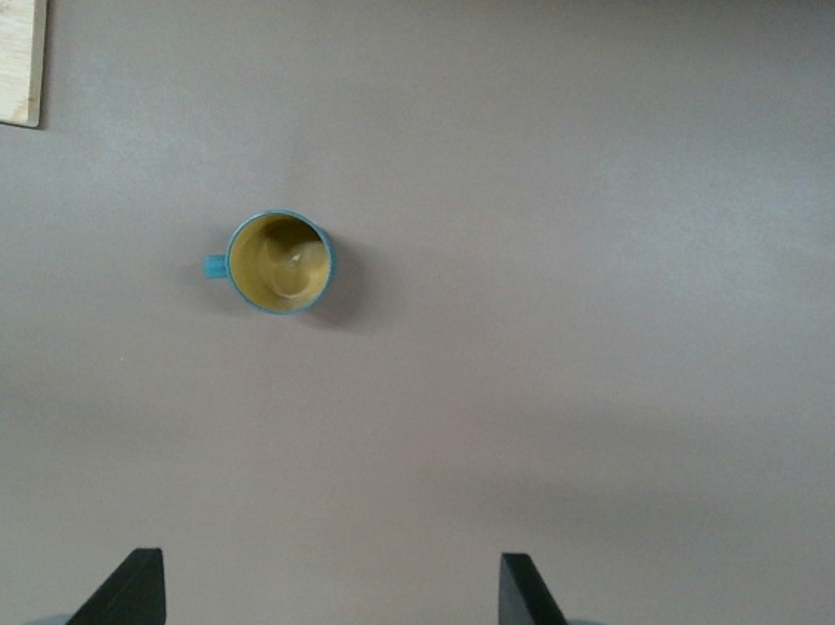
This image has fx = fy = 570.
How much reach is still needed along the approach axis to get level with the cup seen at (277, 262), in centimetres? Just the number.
39.2
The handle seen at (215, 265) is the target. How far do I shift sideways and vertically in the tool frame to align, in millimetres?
left 126 / up 100
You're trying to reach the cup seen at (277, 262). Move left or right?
left
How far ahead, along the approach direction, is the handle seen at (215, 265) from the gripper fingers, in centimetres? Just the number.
35.2
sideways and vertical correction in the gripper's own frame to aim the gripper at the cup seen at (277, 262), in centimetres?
left 7.8 / up 10.5
